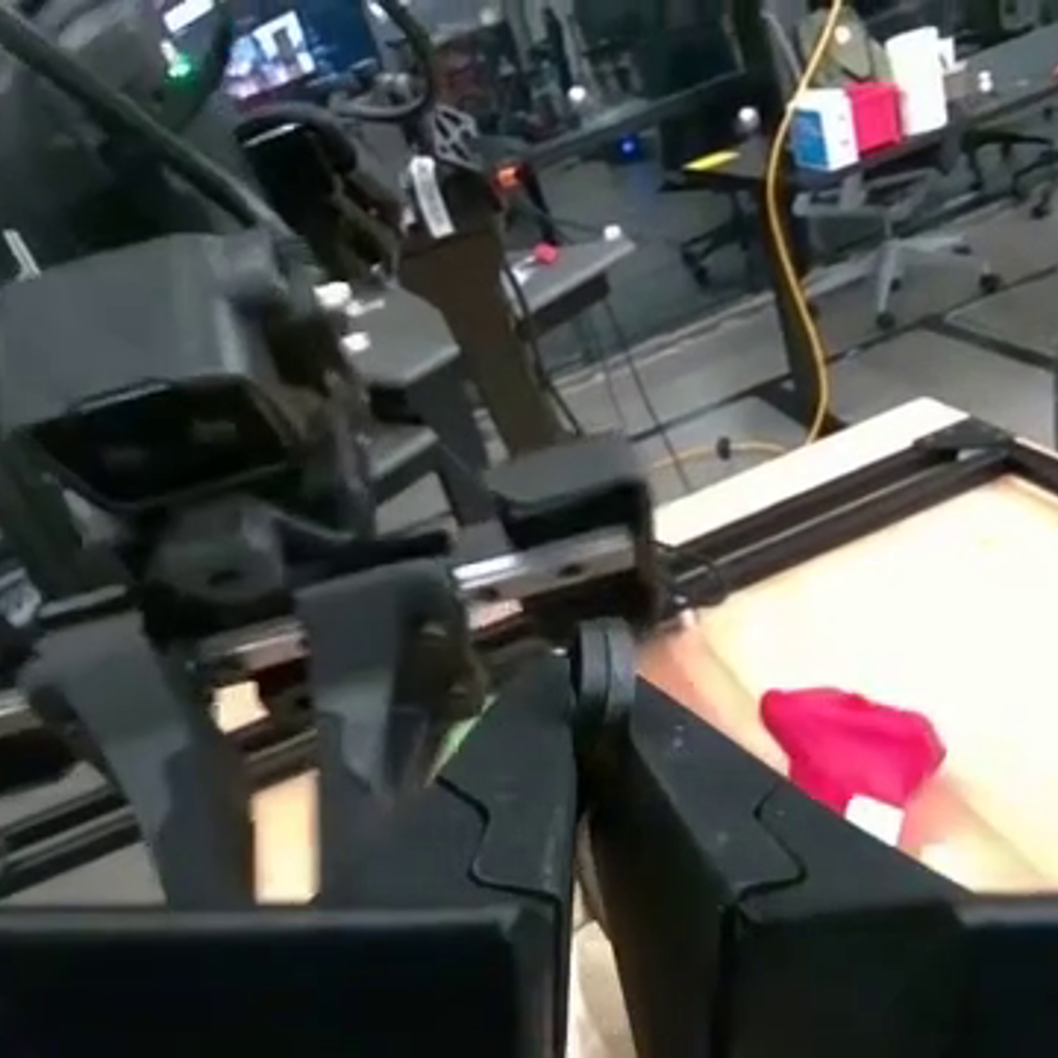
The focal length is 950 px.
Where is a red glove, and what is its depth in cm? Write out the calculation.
Location: (865, 747)
Opposite edges: (765, 727), (928, 778)
Size in pixels = √((928 - 765)² + (778 - 727)²) = 171 px
Actual size ≈ 9.2 cm
Depth = focal length × actual size / size in pixels = 950 × 9.2 / 171 = 51.1 cm
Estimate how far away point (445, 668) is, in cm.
21.5
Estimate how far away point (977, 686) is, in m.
0.618
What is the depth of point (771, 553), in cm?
81.5
